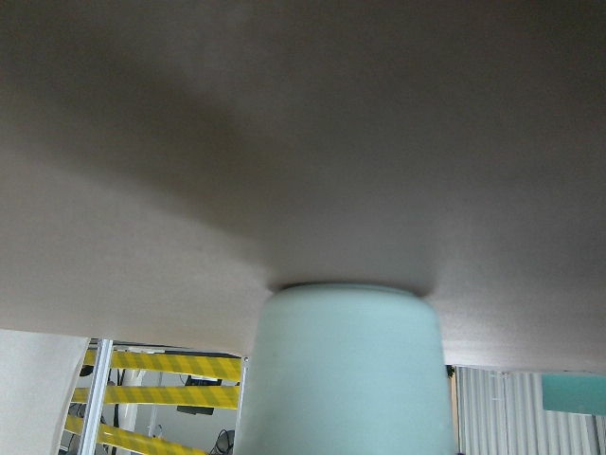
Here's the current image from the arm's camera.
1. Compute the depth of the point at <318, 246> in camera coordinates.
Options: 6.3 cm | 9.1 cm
9.1 cm
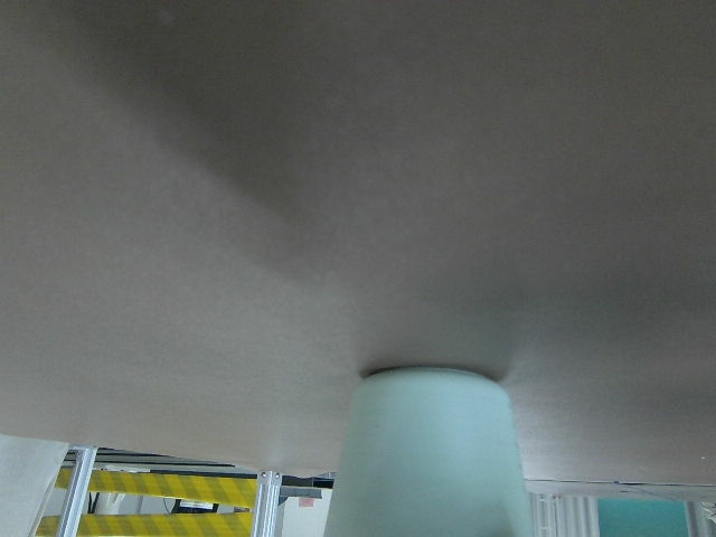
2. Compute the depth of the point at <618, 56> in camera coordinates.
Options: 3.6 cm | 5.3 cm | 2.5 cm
5.3 cm
